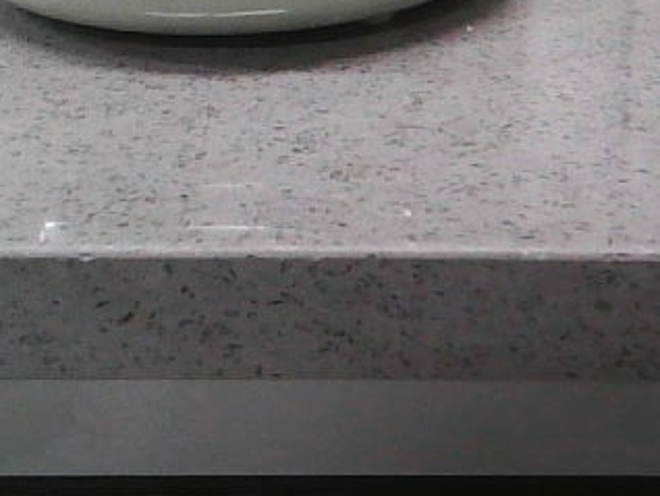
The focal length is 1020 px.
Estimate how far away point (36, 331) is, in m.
0.261
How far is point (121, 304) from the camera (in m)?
0.258
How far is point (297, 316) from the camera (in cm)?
25.9
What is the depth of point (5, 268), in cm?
25.5
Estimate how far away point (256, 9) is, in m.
0.341
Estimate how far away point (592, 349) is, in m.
0.262
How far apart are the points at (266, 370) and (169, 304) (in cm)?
3.1
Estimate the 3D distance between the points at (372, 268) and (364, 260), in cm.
0.3
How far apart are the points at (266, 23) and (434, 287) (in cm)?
13.0
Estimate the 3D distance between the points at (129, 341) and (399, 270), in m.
0.073
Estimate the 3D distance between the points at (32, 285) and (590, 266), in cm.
14.0
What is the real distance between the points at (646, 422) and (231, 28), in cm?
18.2
